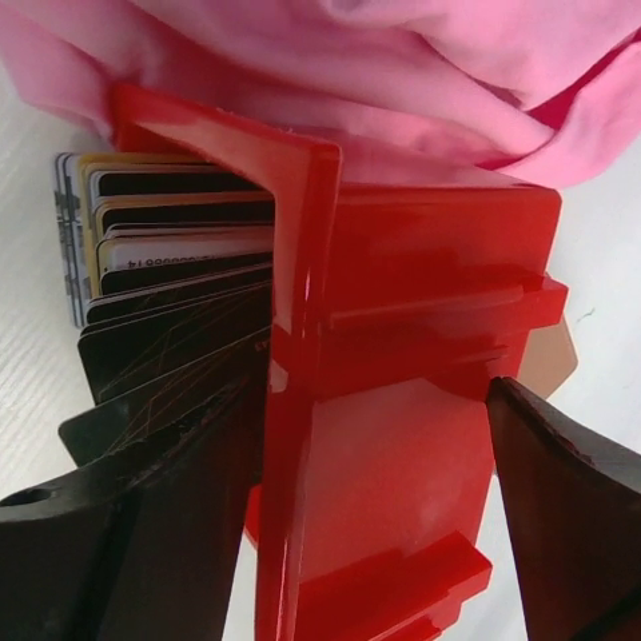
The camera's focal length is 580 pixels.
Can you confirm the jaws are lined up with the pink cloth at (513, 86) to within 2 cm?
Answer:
nope
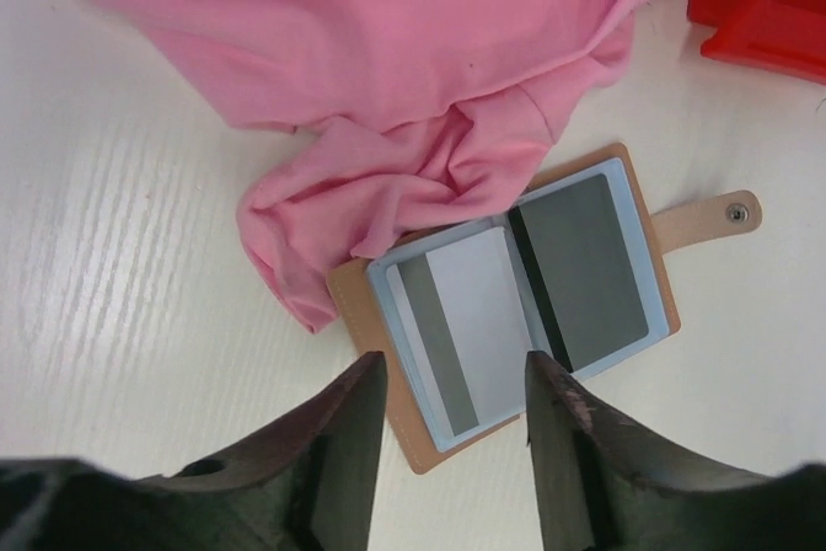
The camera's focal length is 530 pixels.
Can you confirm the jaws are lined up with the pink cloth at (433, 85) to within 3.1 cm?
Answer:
yep
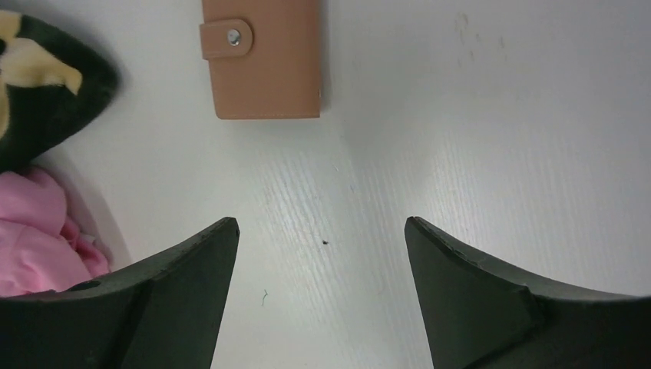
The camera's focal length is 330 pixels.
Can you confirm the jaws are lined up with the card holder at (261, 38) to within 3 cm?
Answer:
nope
